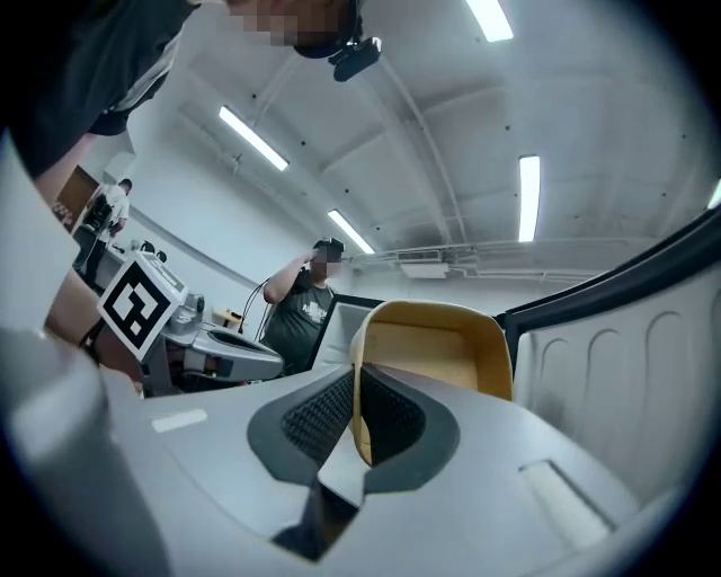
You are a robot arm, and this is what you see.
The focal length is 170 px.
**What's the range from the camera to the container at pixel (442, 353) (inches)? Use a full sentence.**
From where the picture was taken, the container at pixel (442, 353) is about 5.9 in away.

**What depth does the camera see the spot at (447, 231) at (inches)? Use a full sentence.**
The z-distance from the camera to the spot at (447, 231) is 105.8 in.

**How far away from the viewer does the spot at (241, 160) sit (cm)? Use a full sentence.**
The distance from the camera to the spot at (241, 160) is 230.9 cm.

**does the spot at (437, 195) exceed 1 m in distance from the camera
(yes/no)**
yes

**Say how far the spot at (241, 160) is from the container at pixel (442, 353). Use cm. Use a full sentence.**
The real-world distance between the spot at (241, 160) and the container at pixel (442, 353) is approximately 388.0 cm.

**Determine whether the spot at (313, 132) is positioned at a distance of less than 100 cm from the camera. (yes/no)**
no

